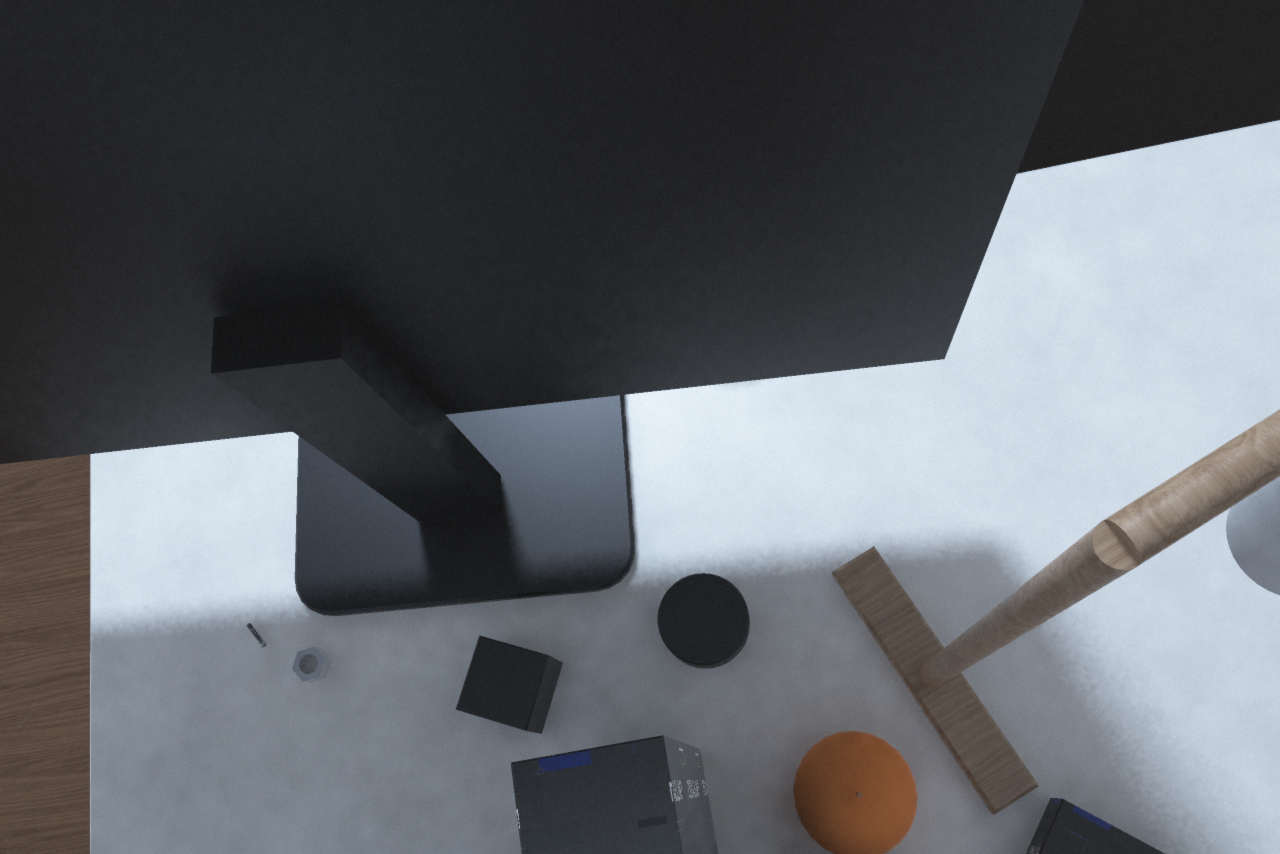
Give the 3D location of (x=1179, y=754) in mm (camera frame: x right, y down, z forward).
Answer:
(303, 184, 615)

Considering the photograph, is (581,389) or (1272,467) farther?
(581,389)

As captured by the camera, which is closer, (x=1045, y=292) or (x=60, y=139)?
(x=60, y=139)

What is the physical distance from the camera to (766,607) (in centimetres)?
66.8

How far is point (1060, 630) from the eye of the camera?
0.643m

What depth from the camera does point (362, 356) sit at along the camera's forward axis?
1.533ft

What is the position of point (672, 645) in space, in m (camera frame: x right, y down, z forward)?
(0.019, 0.129, 0.646)

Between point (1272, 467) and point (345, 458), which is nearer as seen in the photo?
point (1272, 467)

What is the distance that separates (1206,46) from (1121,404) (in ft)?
1.759

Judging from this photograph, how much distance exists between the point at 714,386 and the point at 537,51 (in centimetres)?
42.1

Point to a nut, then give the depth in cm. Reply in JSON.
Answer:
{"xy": [303, 660], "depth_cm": 68.7}

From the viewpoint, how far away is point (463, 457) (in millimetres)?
616

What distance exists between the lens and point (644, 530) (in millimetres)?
692

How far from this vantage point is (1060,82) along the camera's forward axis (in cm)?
104.0

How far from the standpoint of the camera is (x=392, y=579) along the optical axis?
69.2cm

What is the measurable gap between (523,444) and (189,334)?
0.270 metres

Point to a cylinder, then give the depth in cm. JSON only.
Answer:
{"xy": [703, 620], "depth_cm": 64.8}

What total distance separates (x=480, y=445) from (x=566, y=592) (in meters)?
0.113

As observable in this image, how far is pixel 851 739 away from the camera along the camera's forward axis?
593 millimetres
